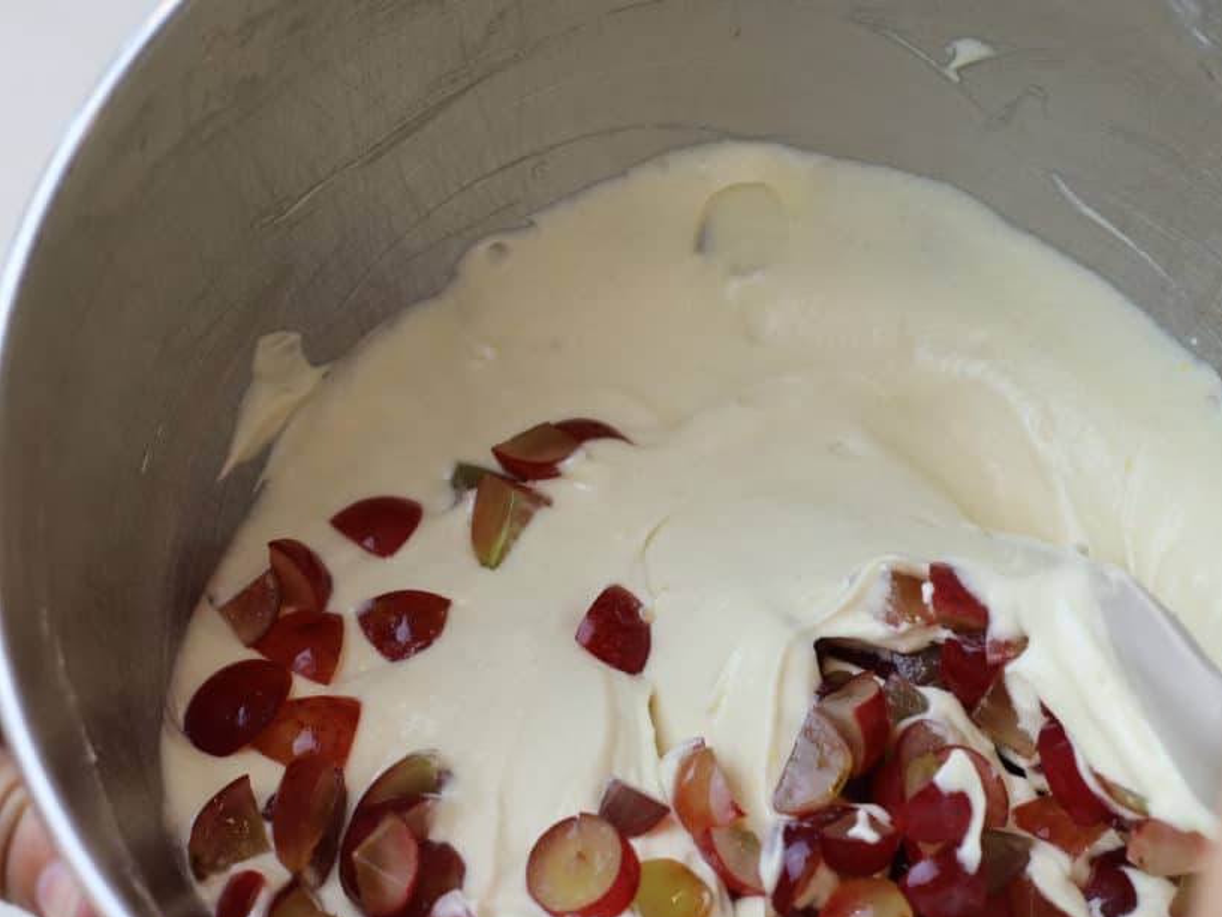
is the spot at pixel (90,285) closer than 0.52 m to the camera Yes
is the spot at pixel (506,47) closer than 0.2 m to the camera No
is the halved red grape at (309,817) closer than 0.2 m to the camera No
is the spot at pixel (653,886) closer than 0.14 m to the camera No
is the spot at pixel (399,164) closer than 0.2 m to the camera No
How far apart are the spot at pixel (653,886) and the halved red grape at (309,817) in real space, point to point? 5.6 cm
